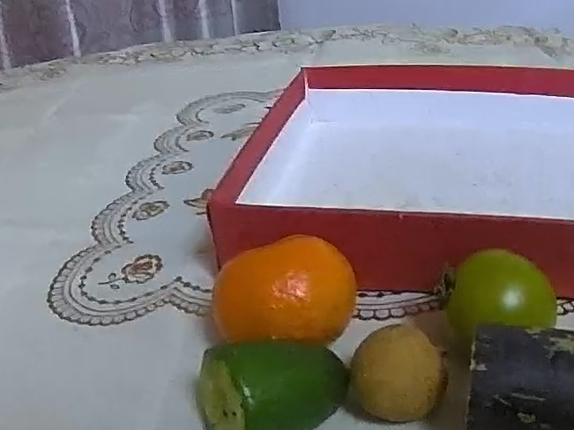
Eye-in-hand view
(1) If this image were split down the middle into two tiles, which tile would lack the green round fruit seen at (502, 299), left or right?
Solution: left
(2) Scanning the image like a line of Arabic text, which would you come to first, the green round fruit seen at (502, 299) or the small yellow fruit seen at (396, 374)?
Solution: the green round fruit
(3) Suppose the lens faces south horizontally: is the small yellow fruit seen at (396, 374) more to the west or east of the image centre?
Solution: west
